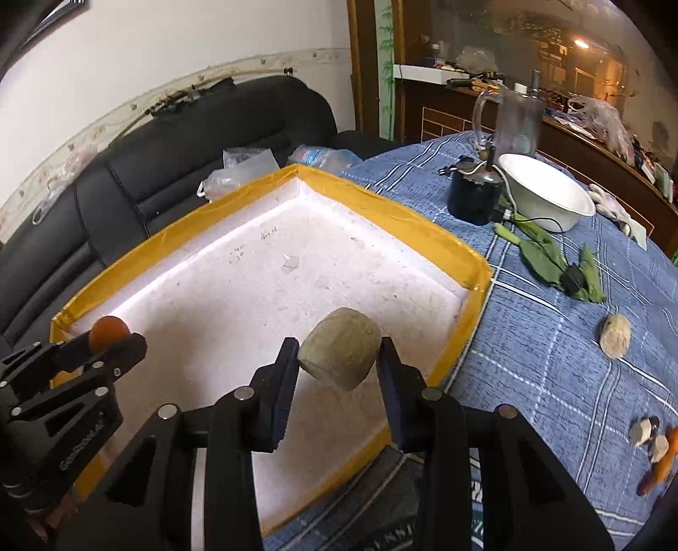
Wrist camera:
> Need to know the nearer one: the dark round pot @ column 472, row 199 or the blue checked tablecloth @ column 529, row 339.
the blue checked tablecloth
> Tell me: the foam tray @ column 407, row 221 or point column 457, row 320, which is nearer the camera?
point column 457, row 320
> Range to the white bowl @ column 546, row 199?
0.199 m
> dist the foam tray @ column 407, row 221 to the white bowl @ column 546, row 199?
0.169 m
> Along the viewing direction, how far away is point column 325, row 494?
0.083 m
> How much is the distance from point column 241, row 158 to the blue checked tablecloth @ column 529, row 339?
0.712 m
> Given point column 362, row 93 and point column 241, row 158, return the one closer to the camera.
point column 241, row 158
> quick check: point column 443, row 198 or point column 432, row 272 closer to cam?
point column 432, row 272
